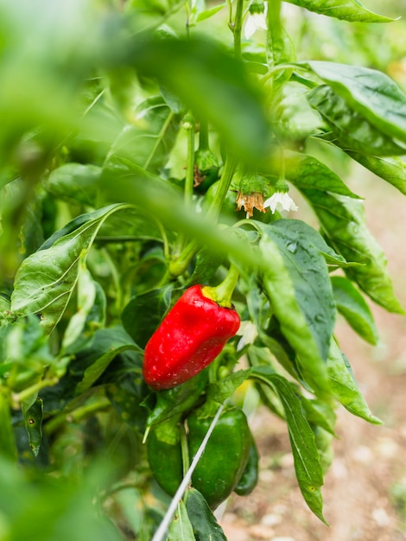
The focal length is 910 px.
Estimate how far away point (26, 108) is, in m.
0.398
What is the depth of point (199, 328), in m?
0.662
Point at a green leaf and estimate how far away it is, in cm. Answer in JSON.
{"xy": [300, 294], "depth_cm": 56.2}
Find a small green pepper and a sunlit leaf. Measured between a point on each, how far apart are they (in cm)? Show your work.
Small green pepper: at (219, 454), depth: about 73.6 cm
Sunlit leaf: at (298, 439), depth: about 71.2 cm
Offset in the image plane: about 6.3 cm
Depth offset = 73.6 - 71.2 = 2.4 cm
Straight-line distance = sqrt(offset in the image plane^2 + depth offset^2) = sqrt(6.3^2 + 2.4^2) = 6.7 cm
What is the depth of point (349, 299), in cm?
79.0
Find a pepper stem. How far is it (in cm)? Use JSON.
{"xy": [223, 289], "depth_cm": 66.5}
